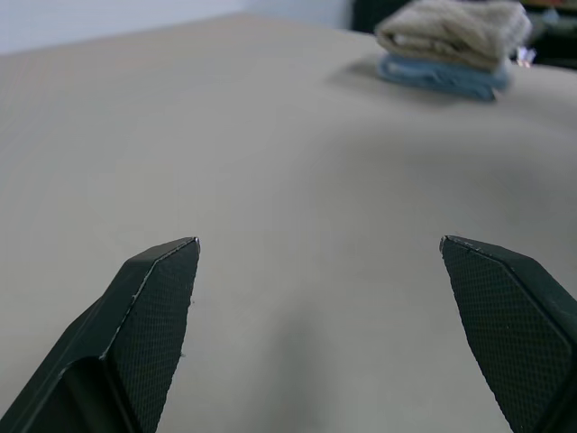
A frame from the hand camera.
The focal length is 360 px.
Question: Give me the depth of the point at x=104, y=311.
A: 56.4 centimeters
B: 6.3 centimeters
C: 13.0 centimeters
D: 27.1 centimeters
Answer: B: 6.3 centimeters

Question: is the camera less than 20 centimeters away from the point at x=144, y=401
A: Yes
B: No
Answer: A: Yes

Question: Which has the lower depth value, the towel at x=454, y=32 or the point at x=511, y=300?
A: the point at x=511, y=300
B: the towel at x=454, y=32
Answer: A: the point at x=511, y=300

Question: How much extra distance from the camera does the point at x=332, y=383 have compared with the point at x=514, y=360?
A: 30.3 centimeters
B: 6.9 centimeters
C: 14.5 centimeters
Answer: B: 6.9 centimeters

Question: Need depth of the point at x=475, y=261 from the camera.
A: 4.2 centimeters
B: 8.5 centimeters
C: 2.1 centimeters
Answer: B: 8.5 centimeters

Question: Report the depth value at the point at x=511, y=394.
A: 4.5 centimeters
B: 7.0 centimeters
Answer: B: 7.0 centimeters

